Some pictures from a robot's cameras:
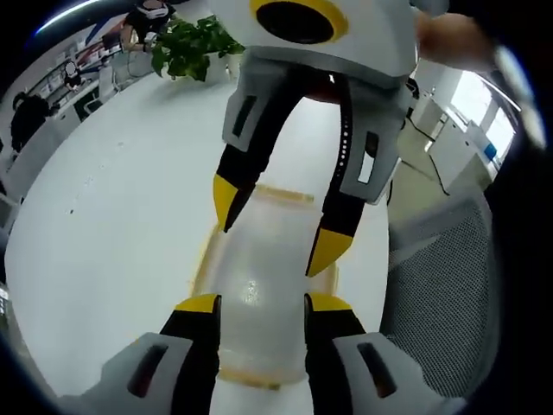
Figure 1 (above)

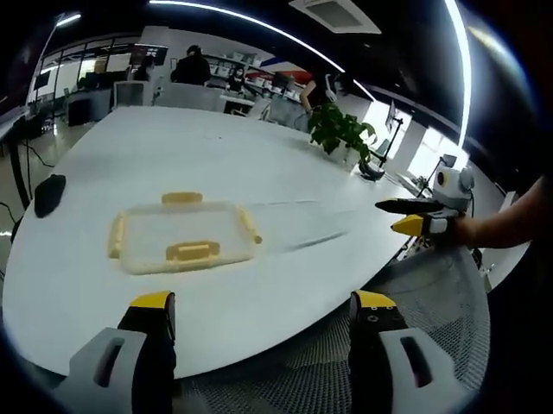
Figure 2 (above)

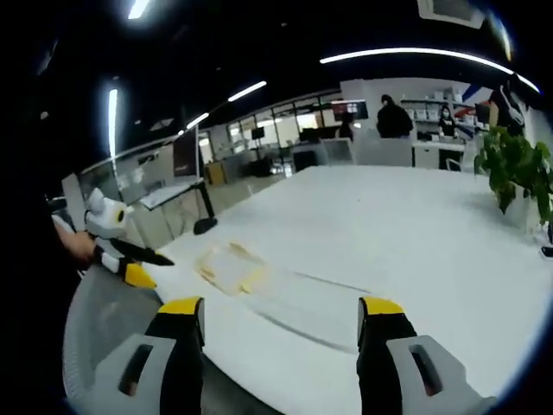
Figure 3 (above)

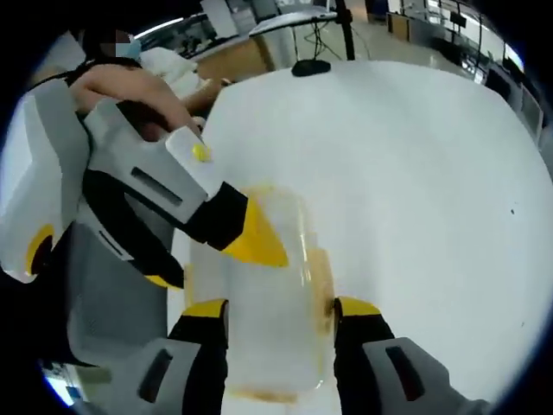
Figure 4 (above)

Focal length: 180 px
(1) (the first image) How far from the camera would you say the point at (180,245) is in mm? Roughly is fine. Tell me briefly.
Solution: That's 220 mm.
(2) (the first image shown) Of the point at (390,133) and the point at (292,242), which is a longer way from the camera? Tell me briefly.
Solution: That would be the point at (292,242).
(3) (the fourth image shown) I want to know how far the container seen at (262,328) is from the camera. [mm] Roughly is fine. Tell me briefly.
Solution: Depth: 179 mm.
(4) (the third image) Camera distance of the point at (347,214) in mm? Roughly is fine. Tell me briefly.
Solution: I'd estimate 512 mm.
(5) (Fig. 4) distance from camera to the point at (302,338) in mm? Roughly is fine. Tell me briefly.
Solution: Close to 163 mm.
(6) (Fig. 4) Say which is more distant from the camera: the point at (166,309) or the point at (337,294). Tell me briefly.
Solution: The point at (166,309), I'd say.
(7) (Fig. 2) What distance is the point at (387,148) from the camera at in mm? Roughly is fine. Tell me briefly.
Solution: Roughly 2080 mm.
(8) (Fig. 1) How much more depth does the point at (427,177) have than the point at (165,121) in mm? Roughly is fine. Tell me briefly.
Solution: Around 1245 mm, I think.
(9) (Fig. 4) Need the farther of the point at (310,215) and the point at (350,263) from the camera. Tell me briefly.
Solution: Looks like the point at (310,215).
